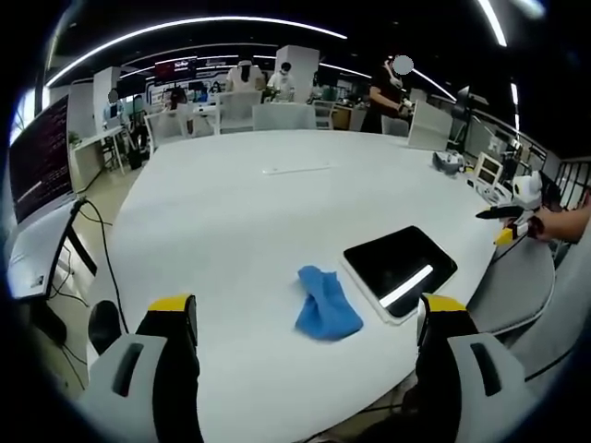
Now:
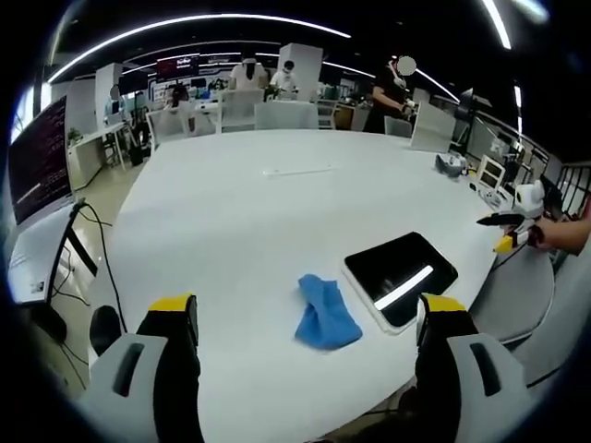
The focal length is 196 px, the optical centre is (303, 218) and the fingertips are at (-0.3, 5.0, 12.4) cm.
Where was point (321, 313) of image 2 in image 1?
[322, 304]
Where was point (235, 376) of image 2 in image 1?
[235, 369]
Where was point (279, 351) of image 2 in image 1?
[279, 343]
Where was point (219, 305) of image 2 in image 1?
[218, 297]
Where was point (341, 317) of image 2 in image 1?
[341, 307]
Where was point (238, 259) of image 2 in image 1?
[238, 254]
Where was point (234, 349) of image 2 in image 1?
[233, 341]
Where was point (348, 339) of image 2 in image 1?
[349, 329]
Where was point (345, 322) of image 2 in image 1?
[346, 313]
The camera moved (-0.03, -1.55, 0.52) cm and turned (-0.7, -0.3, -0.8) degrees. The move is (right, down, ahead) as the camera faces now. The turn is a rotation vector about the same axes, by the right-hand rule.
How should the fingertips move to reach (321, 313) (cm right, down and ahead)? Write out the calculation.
Same point in image 1: (322, 304)
Lens distortion: too large to triangulate
Estimated depth: about 24.5 cm
Right of the camera: about 2.5 cm
Down from the camera: about 13.1 cm
Offset = (right, down, depth) - fingertips = (2.5, 13.1, 24.5) - (-0.3, 5.0, 12.4) = (2.8, 8.1, 12.1) cm
Would the fingertips close on that exact spot? no
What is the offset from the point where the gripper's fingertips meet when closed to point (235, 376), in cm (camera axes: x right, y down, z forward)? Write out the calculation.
Same point in image 1: (235, 369)
Lens distortion: too large to triangulate
Estimated depth: about 18.4 cm
Right of the camera: about -8.9 cm
Down from the camera: about 20.8 cm
Offset = (right, down, depth) - fingertips = (-8.9, 20.8, 18.4) - (-0.3, 5.0, 12.4) = (-8.6, 15.8, 6.0) cm
Would the fingertips close on that exact spot? no
